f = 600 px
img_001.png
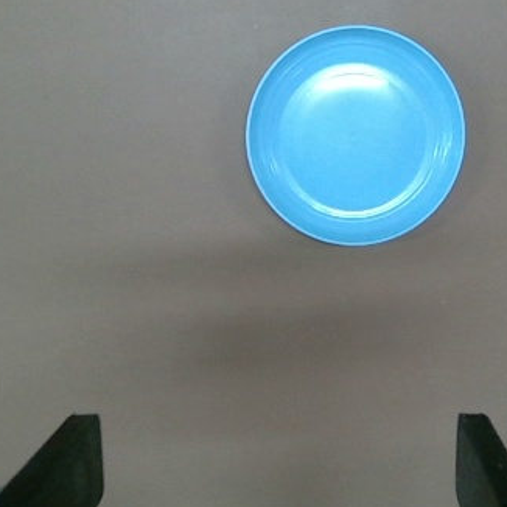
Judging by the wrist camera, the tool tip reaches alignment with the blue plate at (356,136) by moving up.
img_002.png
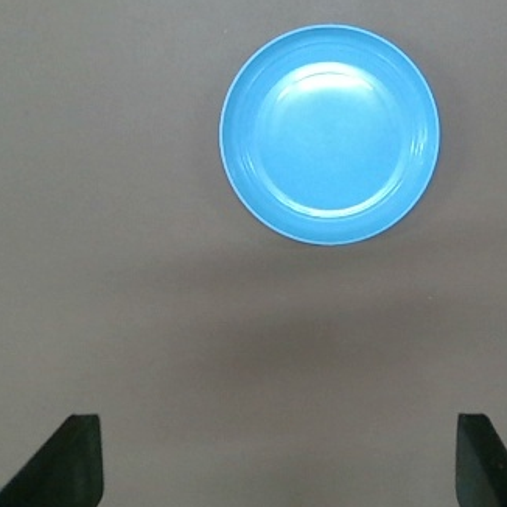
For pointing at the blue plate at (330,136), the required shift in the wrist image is up.
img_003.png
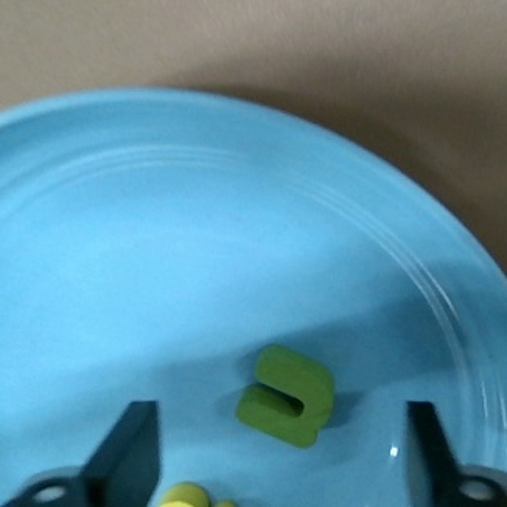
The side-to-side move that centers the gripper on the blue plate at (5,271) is 0.076 metres left.
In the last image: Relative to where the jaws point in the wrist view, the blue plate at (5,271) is 0.042 metres up.
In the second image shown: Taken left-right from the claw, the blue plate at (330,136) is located 0.020 metres right.
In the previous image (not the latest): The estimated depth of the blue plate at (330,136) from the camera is 0.560 metres.
